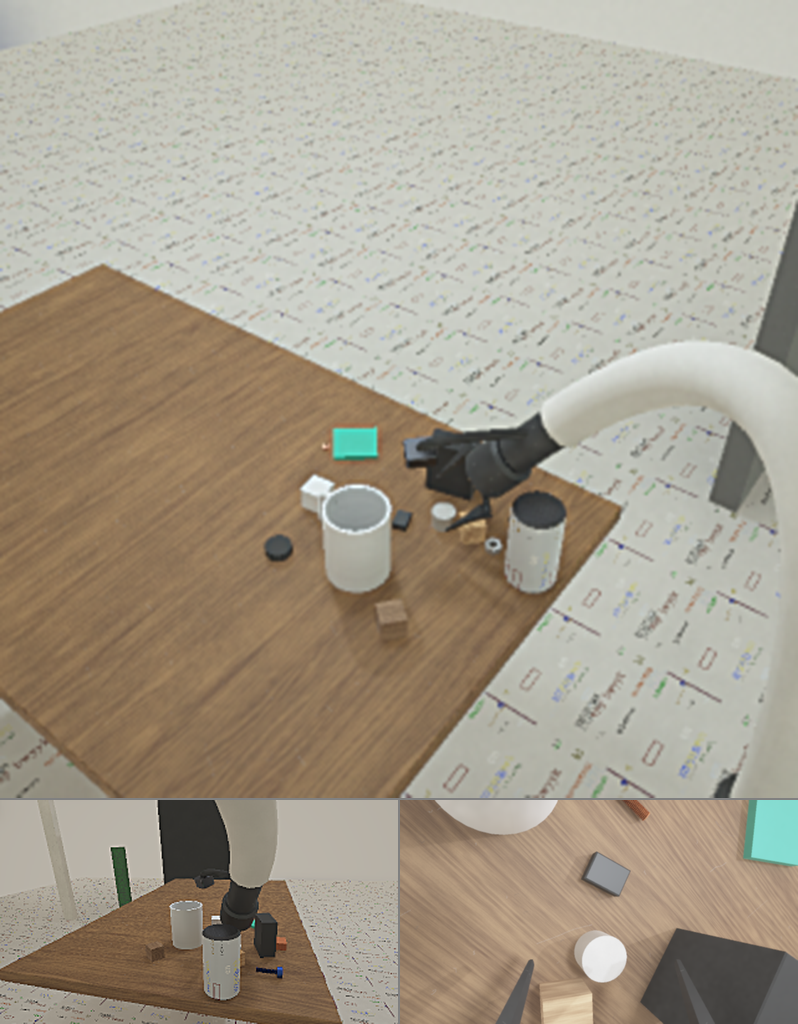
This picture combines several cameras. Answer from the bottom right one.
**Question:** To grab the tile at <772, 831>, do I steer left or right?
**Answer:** I'd say right.

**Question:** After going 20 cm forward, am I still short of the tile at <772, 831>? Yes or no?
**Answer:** no

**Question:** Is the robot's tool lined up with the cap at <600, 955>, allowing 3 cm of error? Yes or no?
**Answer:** yes

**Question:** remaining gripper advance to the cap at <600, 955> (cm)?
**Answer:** About 1.8 cm.

